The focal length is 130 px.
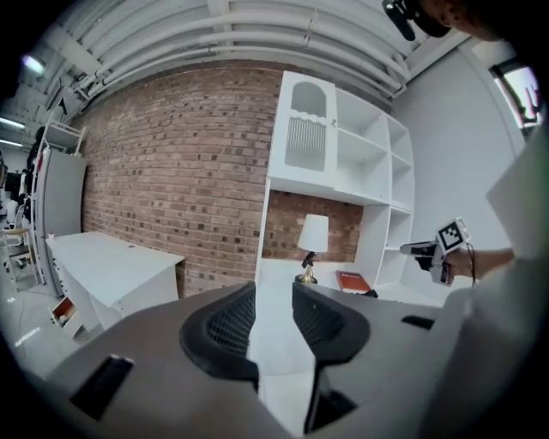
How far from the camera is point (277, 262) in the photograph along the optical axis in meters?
0.790

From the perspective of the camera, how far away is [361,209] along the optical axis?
2.993 feet

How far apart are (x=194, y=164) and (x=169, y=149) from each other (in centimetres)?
27.3

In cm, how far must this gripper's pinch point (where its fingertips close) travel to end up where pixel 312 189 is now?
57.4

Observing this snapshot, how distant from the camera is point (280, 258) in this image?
87.0 centimetres

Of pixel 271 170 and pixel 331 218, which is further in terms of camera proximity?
pixel 331 218

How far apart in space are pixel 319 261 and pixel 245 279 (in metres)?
0.547

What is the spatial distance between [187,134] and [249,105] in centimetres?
50.9

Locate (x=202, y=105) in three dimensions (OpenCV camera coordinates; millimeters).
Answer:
(-564, -886, 745)

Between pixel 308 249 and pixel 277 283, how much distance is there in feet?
0.824

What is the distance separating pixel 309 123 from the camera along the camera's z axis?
1.688 feet

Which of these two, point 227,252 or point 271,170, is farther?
point 227,252

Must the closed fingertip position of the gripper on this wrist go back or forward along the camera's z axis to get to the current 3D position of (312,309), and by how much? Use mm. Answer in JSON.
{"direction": "back", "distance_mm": 36}

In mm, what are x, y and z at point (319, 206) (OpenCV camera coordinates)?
(317, -87, 875)

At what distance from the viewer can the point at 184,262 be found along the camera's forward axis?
0.809 m

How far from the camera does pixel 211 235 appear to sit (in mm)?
818

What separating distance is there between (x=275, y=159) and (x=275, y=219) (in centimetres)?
42.8

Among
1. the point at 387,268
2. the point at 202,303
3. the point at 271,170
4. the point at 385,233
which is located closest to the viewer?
the point at 202,303

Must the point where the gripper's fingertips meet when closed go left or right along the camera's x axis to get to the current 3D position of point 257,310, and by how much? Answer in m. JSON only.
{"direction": "left", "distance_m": 0.069}

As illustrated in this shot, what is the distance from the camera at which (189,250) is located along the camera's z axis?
808 mm

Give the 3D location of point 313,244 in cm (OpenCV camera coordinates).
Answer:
(18.8, 12.5, 59.8)

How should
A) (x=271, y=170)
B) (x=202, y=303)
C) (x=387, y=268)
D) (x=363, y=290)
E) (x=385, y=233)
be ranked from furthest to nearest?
1. (x=387, y=268)
2. (x=385, y=233)
3. (x=363, y=290)
4. (x=271, y=170)
5. (x=202, y=303)

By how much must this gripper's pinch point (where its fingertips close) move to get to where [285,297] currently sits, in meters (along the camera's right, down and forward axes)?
(0.042, 0.304, 0.426)

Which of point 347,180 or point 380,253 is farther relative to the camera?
point 347,180

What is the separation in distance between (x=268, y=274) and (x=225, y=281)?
0.354 meters

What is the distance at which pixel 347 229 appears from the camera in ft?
2.988

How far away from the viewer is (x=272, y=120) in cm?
80.8
